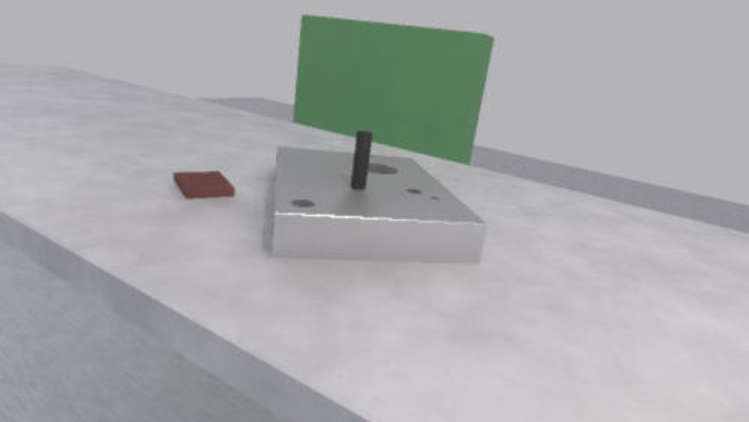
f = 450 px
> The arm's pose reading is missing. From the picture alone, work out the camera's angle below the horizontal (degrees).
19 degrees.
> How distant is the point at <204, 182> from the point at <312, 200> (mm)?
146 mm.
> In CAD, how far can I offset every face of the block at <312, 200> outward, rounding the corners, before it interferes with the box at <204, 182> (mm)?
37 mm.
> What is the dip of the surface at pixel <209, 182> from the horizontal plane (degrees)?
2 degrees.
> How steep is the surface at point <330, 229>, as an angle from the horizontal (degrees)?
90 degrees.
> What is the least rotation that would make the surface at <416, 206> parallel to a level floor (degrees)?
0 degrees.
